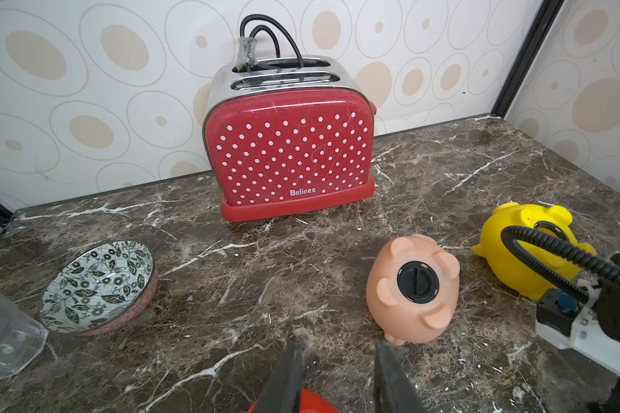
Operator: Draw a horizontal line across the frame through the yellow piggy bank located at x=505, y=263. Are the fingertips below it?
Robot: Yes.
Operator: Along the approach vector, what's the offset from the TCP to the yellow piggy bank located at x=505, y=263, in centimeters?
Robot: Roughly 20.5 cm.
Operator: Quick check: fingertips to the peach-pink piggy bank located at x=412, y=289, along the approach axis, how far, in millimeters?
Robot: Estimated 141 mm.
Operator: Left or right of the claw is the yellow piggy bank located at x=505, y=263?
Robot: The answer is right.
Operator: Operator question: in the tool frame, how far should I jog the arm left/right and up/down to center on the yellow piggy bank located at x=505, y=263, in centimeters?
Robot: To center the yellow piggy bank located at x=505, y=263 on the tool axis, the gripper moves 22.5 cm right and 10.8 cm down.
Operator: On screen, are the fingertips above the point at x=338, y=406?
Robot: Yes.
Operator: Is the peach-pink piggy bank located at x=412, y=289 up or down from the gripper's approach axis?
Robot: To aim directly at the peach-pink piggy bank located at x=412, y=289, the end effector must shift, in its own frame, down.
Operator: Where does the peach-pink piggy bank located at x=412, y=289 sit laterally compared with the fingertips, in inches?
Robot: 3.2 in right to line up with the peach-pink piggy bank located at x=412, y=289.
